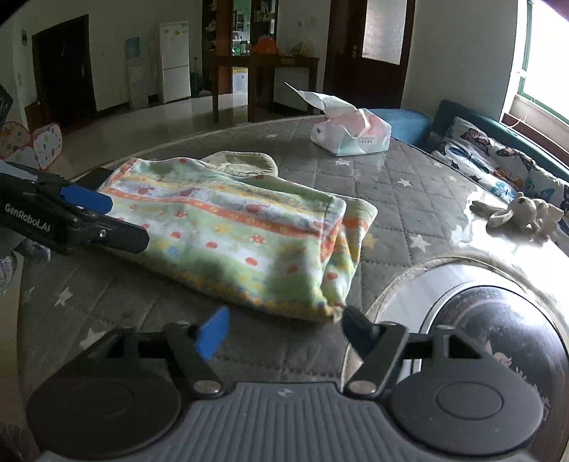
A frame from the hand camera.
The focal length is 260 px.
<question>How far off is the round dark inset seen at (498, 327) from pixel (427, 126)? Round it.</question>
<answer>Roughly 1.63 meters</answer>
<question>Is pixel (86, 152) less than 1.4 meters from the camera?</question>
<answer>No</answer>
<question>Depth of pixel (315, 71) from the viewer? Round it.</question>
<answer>Roughly 2.15 meters</answer>
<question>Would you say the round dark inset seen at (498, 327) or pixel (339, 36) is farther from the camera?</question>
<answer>Pixel (339, 36)</answer>
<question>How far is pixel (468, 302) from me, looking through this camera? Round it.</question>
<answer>Roughly 0.21 meters</answer>
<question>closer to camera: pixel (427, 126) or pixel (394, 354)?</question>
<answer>Pixel (394, 354)</answer>
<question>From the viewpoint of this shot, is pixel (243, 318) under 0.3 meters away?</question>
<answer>Yes</answer>
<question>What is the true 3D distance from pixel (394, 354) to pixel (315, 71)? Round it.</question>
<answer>Roughly 2.72 meters</answer>
